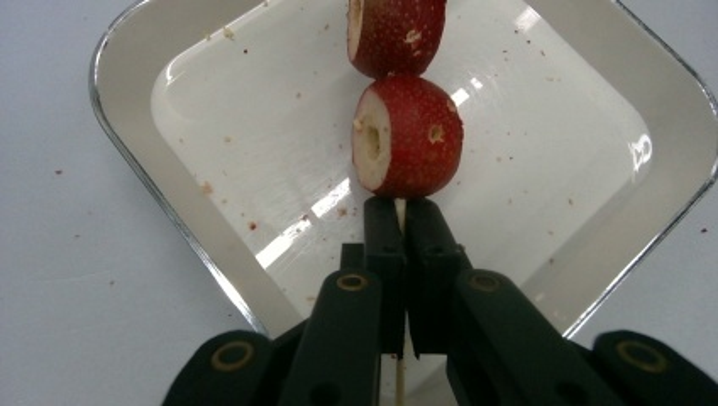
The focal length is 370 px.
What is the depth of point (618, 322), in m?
0.115
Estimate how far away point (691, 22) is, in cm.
14.5
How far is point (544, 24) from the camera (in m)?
0.136
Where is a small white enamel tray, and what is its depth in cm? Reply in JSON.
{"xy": [227, 85], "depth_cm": 12.2}
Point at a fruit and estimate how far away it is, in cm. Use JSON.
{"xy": [407, 134], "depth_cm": 7.8}
